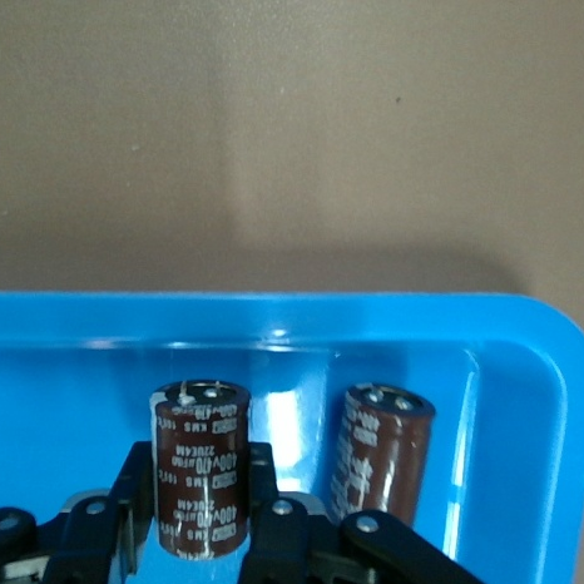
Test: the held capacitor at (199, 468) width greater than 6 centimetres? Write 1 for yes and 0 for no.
0
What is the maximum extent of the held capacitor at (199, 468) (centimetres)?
Approx. 5.0 centimetres
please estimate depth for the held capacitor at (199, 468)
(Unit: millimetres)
Approx. 134 millimetres
